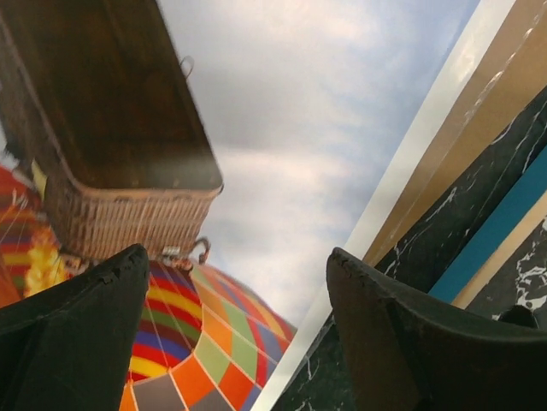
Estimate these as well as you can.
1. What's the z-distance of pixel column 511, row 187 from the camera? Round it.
0.25 m.
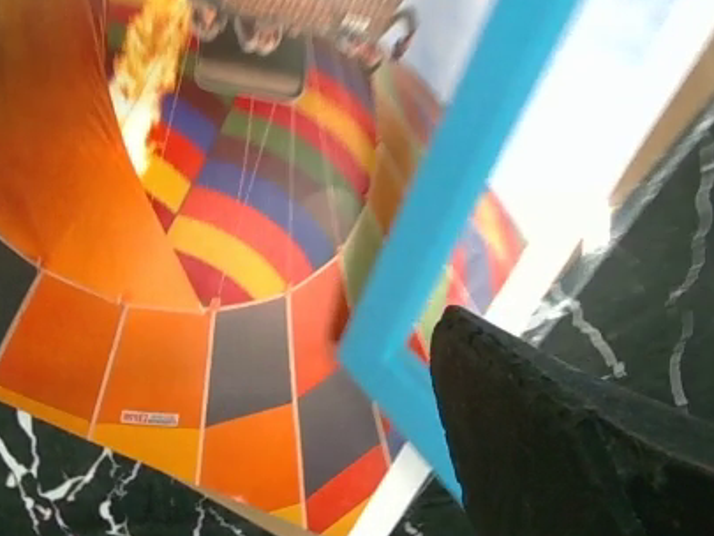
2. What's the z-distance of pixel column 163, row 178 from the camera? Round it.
0.29 m.
